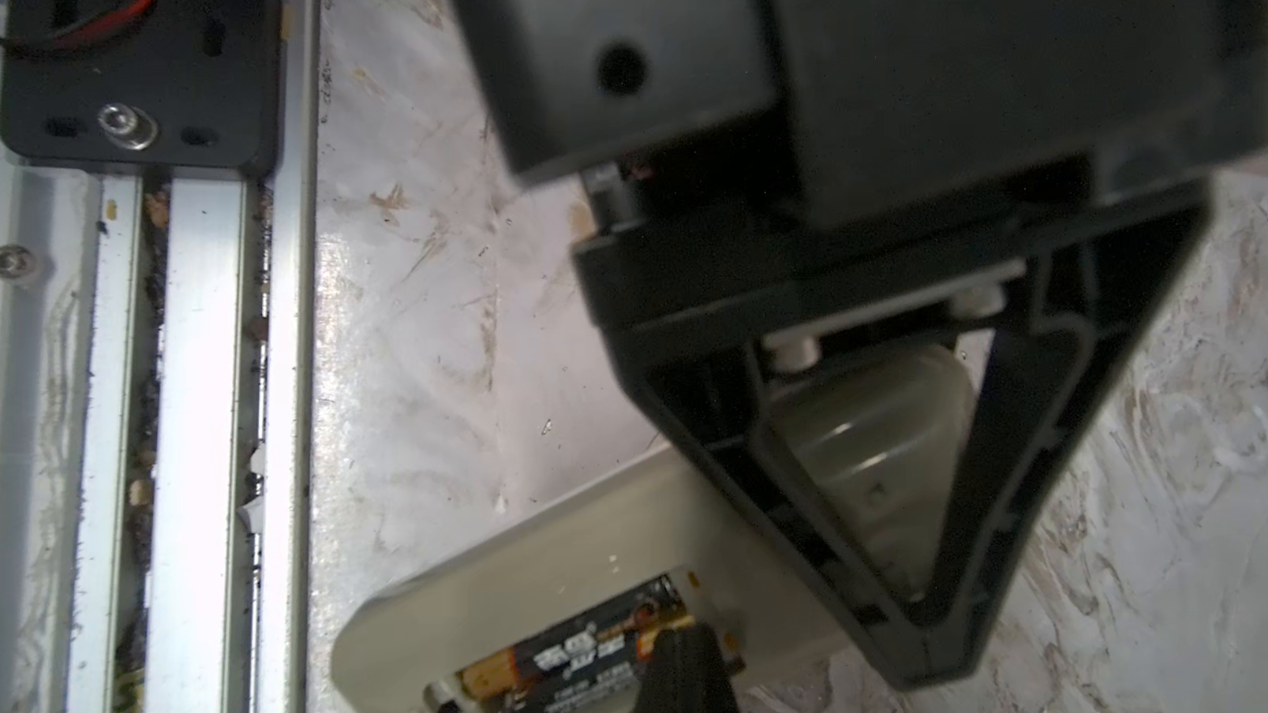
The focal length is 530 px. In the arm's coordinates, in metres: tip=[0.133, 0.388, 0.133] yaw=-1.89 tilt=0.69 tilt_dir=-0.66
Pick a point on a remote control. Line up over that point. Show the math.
Remote control: pixel (563, 564)
Going straight down, the gripper lands at: (597, 544)
Gap right in the picture ≈ -0.020 m
Gap up in the picture ≈ 0.016 m, ignoring height (the point only appears below the landing spot because of the viewpoint)
Picture right, in the arm's axes = (cos(yaw), sin(yaw)) = (cos(-1.89), sin(-1.89)) = (-0.314, -0.949)
Picture up, in the arm's axes = (-sin(yaw), cos(yaw)) = (0.949, -0.314)
Move = gap right × picture right + gap up × picture up = -0.020 × (-0.314, -0.949) + 0.016 × (0.949, -0.314) = (0.021, 0.014) m
Goal = tip + move = (0.133, 0.388) + (0.021, 0.014) = (0.154, 0.402) m
Distance to move = √(0.021² + 0.014²) = 0.025 m
Lined up already (within 0.02 m)? 0.025 ≥ 0.02, so no
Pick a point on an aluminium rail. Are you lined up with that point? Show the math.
Aluminium rail: pixel (194, 457)
Going straight down, the gripper lands at: (597, 544)
Gap right in the picture ≈ -0.134 m
Gap up in the picture ≈ 0.033 m
Picture right, in the arm's axes = (cos(yaw), sin(yaw)) = (cos(-1.89), sin(-1.89)) = (-0.314, -0.949)
Picture up, in the arm's axes = (-sin(yaw), cos(yaw)) = (0.949, -0.314)
Move = gap right × picture right + gap up × picture up = -0.134 × (-0.314, -0.949) + 0.033 × (0.949, -0.314) = (0.073, 0.117) m
Goal = tip + move = (0.133, 0.388) + (0.073, 0.117) = (0.206, 0.505) m
Distance to move = √(0.073² + 0.117²) = 0.138 m
Lined up (within 0.02 m)? 0.138 ≥ 0.02, so no
